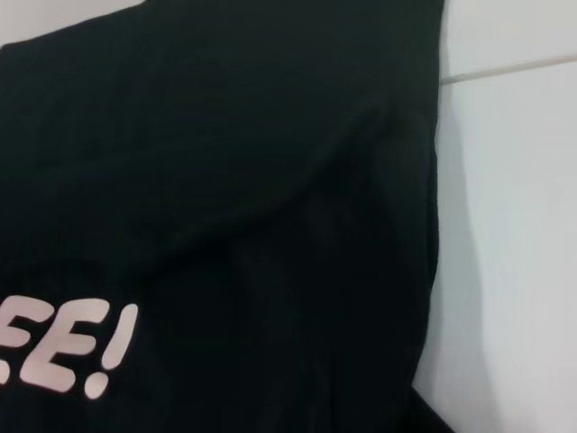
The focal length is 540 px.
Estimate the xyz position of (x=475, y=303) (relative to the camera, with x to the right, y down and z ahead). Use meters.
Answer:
(0.079, 0.037, 0.239)

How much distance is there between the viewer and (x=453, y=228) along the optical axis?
0.864ft

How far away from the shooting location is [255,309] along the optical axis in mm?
273

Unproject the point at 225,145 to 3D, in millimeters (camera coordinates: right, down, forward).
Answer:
(-44, -46, 348)

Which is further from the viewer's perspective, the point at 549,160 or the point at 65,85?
the point at 65,85

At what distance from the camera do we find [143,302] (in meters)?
0.303

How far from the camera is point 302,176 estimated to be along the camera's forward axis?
0.308 m

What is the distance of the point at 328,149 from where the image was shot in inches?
11.92

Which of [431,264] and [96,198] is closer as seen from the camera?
[431,264]

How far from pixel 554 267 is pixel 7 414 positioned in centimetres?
28.6

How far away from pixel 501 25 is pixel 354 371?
0.219 meters

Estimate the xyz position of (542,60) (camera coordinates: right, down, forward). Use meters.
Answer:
(0.134, -0.085, 0.299)

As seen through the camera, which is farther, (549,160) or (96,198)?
(96,198)

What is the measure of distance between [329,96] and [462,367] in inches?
7.16

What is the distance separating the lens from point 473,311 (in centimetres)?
23.7

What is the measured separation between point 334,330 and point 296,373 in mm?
26

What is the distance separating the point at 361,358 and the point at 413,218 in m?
0.073

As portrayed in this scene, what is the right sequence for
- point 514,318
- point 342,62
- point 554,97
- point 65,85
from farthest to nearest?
point 65,85 > point 342,62 > point 554,97 > point 514,318

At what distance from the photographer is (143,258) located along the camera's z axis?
32.0 centimetres

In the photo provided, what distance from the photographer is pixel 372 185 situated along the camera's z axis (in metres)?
0.286

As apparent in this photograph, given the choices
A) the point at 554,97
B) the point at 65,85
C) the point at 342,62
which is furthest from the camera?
the point at 65,85

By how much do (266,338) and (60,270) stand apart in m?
0.156

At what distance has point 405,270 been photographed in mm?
258
